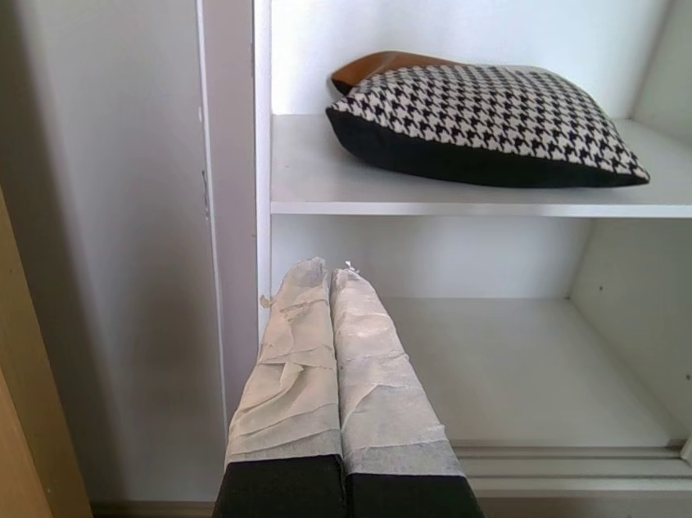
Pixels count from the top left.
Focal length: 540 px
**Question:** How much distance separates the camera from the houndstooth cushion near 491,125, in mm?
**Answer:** 700 mm

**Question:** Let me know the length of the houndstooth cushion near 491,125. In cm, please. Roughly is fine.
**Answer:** 38 cm

